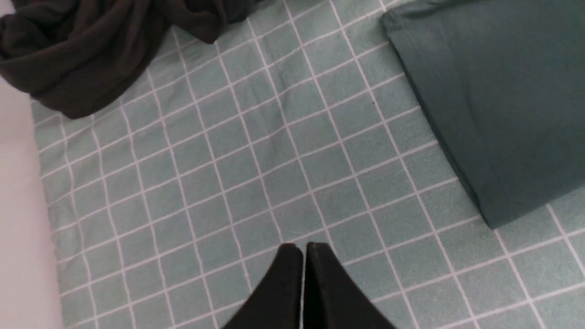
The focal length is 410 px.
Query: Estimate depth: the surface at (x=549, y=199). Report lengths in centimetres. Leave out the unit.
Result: 35.6
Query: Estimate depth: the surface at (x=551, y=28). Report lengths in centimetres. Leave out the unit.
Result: 38.0
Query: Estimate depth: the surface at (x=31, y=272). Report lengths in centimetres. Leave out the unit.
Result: 52.8
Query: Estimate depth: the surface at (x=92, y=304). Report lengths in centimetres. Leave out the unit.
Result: 47.6
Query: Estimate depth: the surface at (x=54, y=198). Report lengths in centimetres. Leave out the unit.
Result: 52.6
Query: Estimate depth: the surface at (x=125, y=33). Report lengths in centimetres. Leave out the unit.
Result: 46.9
